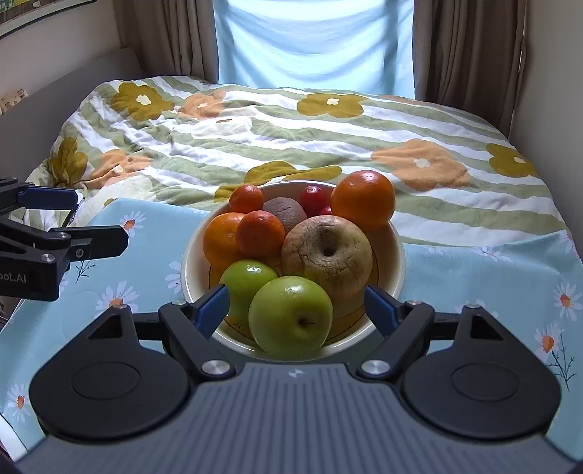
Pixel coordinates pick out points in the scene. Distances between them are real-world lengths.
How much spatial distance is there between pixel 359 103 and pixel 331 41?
56.5 cm

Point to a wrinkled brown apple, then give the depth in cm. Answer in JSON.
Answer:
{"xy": [325, 251], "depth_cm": 20.3}

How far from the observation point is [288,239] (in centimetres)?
20.8

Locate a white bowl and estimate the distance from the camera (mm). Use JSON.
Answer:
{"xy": [392, 251], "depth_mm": 233}

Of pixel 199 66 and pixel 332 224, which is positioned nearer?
pixel 332 224

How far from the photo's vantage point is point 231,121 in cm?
95.2

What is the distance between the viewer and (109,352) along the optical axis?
0.175 ft

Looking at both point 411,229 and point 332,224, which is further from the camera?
point 411,229

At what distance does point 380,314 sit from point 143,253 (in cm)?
28.6

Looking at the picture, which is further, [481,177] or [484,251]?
[481,177]

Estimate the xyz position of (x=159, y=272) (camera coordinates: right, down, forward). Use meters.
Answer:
(-0.148, 0.054, 0.270)

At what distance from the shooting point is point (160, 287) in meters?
0.256

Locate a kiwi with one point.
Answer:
(284,213)

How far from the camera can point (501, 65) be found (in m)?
0.847

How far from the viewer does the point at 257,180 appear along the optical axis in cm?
70.7

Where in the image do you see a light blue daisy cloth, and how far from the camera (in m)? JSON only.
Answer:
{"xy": [473, 276], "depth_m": 0.237}

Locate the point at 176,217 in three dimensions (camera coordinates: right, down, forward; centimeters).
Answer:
(-15.4, -0.9, 33.3)

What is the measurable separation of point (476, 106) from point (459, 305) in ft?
4.308

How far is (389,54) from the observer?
1.178 m

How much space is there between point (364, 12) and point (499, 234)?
125.0 cm

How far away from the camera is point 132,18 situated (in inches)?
41.49
